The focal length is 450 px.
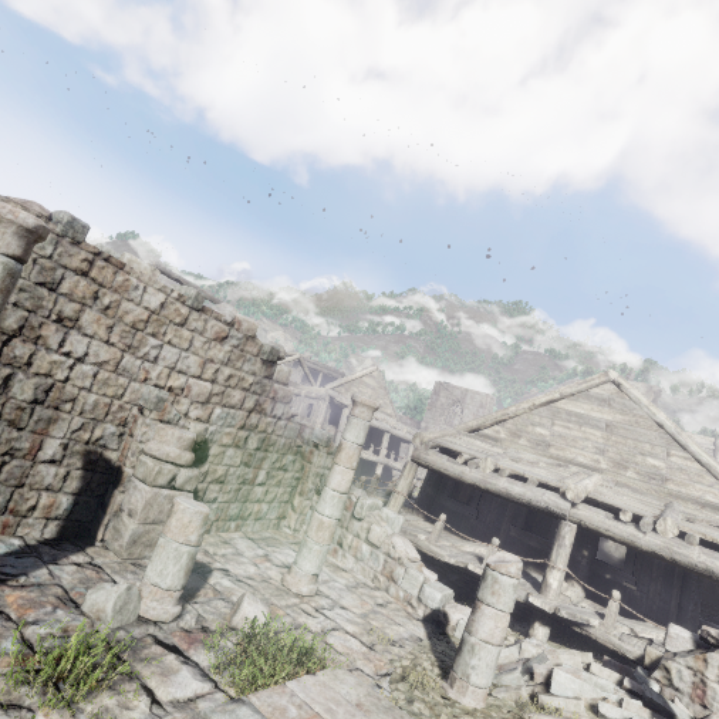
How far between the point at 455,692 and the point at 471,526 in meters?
7.80

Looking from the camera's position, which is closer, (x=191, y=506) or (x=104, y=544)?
(x=191, y=506)

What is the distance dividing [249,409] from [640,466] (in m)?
10.7

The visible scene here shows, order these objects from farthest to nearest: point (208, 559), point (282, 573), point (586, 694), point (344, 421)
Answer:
1. point (344, 421)
2. point (282, 573)
3. point (208, 559)
4. point (586, 694)

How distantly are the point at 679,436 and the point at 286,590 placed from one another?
10910 millimetres

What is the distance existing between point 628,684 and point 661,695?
1.61ft

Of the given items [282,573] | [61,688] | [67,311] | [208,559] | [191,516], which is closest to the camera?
[61,688]

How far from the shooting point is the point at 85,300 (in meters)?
7.10

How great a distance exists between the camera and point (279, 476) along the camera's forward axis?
11.8m

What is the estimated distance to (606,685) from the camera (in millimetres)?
7728

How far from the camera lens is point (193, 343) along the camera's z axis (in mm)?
8877

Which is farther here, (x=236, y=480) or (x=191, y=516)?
(x=236, y=480)

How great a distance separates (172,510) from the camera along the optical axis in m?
6.42

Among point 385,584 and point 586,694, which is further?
point 385,584

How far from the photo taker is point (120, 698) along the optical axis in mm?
4498

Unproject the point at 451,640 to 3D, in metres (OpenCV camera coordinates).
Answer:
(1.82, 5.64, 9.57)

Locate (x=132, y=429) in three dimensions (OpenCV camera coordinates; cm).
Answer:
(-410, 127, 810)

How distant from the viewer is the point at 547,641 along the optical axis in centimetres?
1131

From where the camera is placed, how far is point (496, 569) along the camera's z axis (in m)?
7.39

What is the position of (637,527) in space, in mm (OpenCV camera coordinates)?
(6253, 3793, 10804)

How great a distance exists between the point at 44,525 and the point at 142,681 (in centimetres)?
370

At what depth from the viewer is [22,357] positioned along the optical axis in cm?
652

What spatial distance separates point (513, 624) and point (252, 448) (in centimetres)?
803
